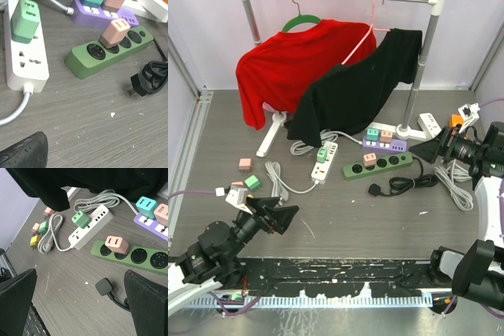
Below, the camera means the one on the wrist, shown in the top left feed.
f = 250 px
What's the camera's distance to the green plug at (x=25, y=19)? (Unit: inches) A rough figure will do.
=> 13 in.
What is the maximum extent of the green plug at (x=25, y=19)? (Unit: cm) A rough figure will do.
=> 6 cm.
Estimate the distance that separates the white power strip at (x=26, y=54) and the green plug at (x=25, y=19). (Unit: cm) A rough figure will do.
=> 5 cm.
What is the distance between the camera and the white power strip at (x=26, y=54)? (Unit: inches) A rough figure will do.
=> 14 in.
